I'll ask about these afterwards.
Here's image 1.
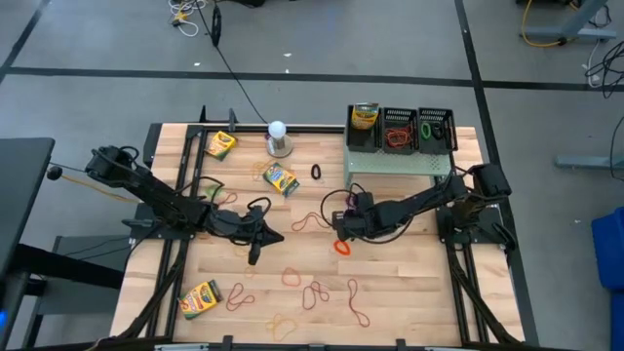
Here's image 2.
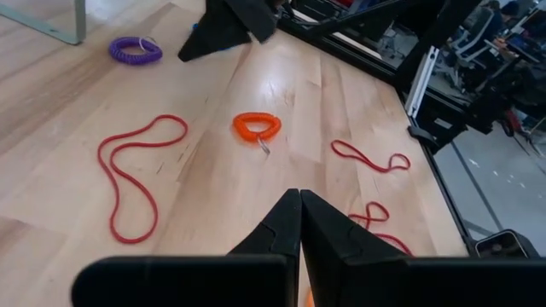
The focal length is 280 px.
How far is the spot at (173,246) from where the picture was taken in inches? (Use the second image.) Around 7.5in.
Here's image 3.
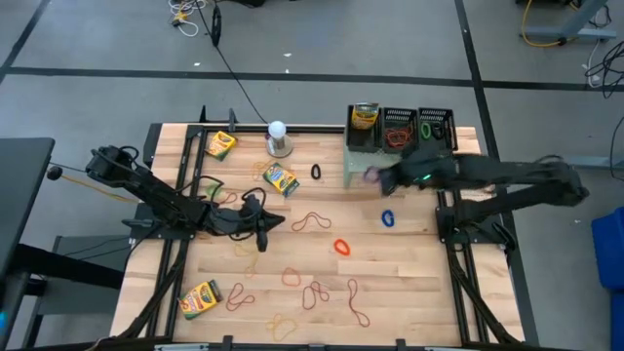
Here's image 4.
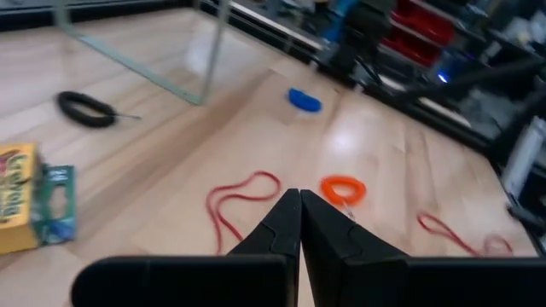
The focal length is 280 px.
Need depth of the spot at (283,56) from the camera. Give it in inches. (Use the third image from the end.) The depth is 18.9in.
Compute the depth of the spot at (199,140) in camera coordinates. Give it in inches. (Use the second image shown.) The camera is 10.5in from the spot at (199,140).
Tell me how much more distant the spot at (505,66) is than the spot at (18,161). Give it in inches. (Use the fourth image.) Around 12.1in, I think.
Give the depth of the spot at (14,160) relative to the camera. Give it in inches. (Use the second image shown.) Estimated at 7.3in.
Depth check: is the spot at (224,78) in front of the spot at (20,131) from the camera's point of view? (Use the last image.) No
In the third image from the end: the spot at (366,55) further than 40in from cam No
